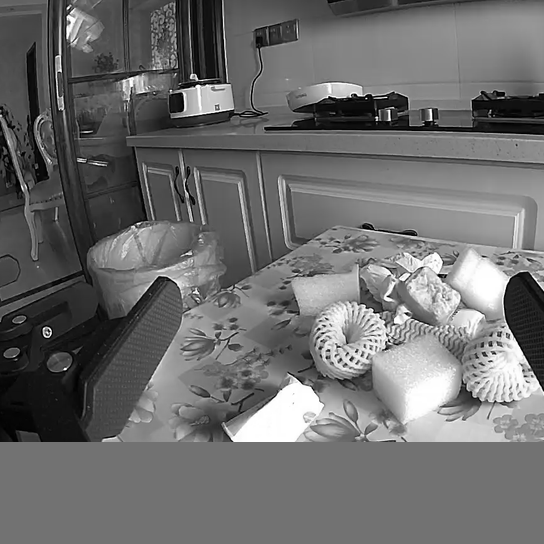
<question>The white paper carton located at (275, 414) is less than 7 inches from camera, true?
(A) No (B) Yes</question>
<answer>(A) No</answer>
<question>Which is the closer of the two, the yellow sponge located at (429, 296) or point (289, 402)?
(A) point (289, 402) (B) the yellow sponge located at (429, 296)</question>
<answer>(A) point (289, 402)</answer>
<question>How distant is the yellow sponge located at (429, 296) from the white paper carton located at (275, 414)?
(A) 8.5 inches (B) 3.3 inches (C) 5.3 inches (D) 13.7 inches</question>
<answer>(A) 8.5 inches</answer>
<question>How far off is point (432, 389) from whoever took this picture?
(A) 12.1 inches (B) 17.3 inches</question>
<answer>(A) 12.1 inches</answer>
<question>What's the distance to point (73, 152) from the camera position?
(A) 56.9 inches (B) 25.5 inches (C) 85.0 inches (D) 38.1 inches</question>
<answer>(A) 56.9 inches</answer>
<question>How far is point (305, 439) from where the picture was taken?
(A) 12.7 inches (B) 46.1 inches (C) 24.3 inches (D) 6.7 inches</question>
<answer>(A) 12.7 inches</answer>
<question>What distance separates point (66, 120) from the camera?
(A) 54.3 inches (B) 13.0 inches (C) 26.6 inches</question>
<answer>(A) 54.3 inches</answer>
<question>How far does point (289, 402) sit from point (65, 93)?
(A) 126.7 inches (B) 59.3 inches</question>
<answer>(B) 59.3 inches</answer>
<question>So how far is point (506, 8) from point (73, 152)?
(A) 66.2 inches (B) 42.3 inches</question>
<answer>(A) 66.2 inches</answer>
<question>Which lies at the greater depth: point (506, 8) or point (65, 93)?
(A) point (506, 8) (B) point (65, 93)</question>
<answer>(B) point (65, 93)</answer>
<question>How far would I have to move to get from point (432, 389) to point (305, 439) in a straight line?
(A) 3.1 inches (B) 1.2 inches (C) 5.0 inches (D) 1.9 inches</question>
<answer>(C) 5.0 inches</answer>
